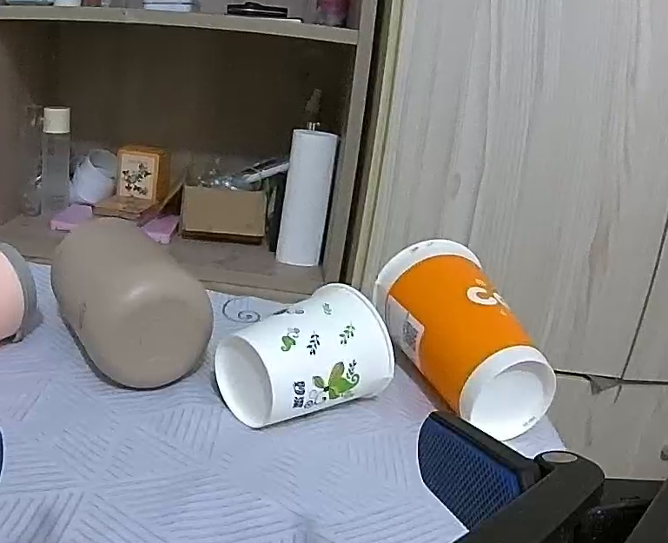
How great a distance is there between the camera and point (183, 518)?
25.9 cm

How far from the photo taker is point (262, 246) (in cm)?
90.5

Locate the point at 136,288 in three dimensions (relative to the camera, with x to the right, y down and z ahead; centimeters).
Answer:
(-10.2, 0.9, 32.7)

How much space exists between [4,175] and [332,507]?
0.73 meters

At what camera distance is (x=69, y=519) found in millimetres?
239

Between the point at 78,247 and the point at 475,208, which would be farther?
the point at 475,208

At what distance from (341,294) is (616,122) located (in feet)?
1.64

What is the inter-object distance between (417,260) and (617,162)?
40.7cm

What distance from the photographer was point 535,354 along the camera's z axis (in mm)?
357

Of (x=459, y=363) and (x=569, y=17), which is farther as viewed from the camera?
(x=569, y=17)

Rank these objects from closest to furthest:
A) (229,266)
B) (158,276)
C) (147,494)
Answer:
(147,494), (158,276), (229,266)

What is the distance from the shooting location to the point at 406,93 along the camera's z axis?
67.8cm

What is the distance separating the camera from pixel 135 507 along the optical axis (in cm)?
25.8

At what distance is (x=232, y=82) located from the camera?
0.98m

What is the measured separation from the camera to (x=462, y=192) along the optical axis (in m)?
0.71

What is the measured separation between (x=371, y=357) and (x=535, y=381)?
10.0 centimetres

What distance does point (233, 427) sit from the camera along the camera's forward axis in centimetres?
33.4

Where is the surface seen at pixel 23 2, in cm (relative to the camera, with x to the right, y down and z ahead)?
(-37.2, -34.0, 68.6)

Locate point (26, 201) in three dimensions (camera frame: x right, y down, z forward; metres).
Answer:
(-0.454, -0.107, 0.882)

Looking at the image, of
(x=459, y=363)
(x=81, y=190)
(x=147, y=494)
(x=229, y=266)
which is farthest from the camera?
(x=81, y=190)

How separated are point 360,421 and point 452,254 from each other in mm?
143

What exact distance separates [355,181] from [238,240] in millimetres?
208
